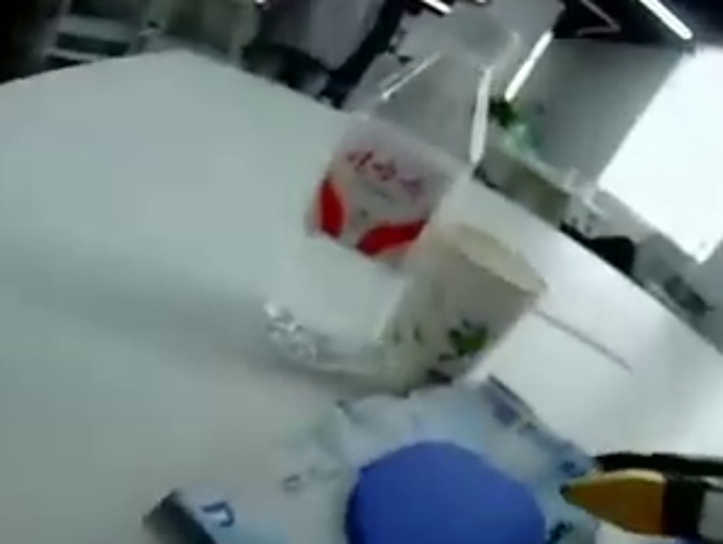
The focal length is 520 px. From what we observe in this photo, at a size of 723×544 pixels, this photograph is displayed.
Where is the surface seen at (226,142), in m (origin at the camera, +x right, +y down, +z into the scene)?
(-0.131, -0.133, 0.490)

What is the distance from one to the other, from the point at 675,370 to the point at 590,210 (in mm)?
2660

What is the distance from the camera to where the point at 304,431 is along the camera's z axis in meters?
0.183

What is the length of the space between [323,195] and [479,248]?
0.095 m

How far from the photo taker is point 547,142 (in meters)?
5.265

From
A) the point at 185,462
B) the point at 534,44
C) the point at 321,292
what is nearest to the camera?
the point at 185,462

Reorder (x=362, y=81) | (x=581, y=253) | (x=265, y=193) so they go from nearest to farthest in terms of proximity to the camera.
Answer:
(x=265, y=193) < (x=581, y=253) < (x=362, y=81)

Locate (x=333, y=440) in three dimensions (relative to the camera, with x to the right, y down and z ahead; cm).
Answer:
(-1.0, 6.3, 18.5)

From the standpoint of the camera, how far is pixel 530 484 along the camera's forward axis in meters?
0.222

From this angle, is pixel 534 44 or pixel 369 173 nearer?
pixel 369 173

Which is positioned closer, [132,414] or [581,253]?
[132,414]

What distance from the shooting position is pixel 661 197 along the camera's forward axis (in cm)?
347.2

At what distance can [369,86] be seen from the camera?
2042 mm

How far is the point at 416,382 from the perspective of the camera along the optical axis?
26.0cm

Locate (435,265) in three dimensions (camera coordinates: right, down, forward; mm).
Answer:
(34, -3, 239)

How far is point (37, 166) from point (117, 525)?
262 millimetres

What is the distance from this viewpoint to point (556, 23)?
5382 millimetres

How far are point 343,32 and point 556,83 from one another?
4.580 m

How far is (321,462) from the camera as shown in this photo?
174 millimetres

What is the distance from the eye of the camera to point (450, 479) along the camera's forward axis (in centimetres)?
19.6

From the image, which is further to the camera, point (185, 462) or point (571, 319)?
point (571, 319)

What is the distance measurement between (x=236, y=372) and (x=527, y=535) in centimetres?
14.5

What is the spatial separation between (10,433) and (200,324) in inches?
4.20
